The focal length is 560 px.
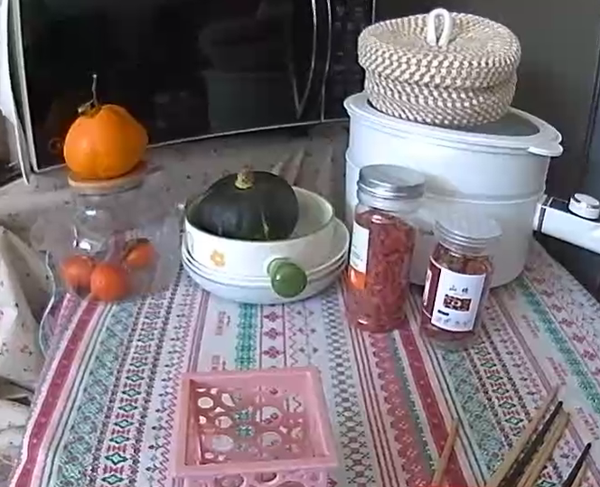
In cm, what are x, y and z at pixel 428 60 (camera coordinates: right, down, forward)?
(11.1, -16.7, 46.8)

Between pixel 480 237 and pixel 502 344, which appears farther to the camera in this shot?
pixel 502 344

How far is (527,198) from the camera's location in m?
0.537

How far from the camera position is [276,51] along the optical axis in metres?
0.675

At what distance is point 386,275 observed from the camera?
19.23 inches

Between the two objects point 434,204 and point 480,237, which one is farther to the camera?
point 434,204

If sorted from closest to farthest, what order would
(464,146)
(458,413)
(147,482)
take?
(147,482) < (458,413) < (464,146)

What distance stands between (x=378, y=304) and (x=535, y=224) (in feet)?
0.684

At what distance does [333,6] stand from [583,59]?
0.328 metres

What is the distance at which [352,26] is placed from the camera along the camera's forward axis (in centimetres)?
70.5

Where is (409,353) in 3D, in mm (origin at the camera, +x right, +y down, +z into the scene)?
(99, 97, 486)

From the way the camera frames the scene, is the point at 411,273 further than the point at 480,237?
Yes

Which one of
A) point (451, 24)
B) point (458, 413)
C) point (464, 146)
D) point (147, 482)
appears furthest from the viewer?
point (451, 24)

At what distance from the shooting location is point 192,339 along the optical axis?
49.1 cm

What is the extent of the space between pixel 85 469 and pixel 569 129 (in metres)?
0.695

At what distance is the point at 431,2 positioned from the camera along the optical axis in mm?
842

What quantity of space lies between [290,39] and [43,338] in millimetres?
470

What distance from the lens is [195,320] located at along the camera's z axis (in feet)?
1.711

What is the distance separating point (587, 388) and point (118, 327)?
1.453 feet

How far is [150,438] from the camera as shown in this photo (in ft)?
1.237

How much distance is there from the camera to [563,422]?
39.9 centimetres

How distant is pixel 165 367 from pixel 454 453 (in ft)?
0.812

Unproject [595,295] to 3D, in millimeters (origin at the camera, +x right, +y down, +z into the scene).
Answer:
(413, 53, 699)
